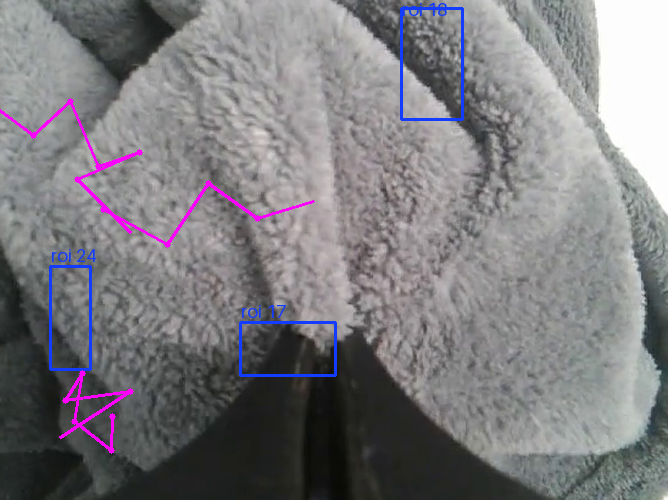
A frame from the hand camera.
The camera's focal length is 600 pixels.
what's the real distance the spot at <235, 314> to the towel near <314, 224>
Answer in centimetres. About 2.5 cm.
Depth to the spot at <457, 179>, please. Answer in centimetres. About 12.9 cm.
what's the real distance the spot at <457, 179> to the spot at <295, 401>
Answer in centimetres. About 6.4 cm.
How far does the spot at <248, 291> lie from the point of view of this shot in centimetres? About 12.1 cm.
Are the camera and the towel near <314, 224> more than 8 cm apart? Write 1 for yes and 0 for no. 1
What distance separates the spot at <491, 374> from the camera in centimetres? About 13.1 cm.
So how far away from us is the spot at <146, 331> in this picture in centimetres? About 12.5 cm.
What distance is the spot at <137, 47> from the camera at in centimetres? About 17.0 cm.
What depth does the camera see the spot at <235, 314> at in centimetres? About 12.2 cm.
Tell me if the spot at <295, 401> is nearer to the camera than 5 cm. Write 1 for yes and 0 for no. 0
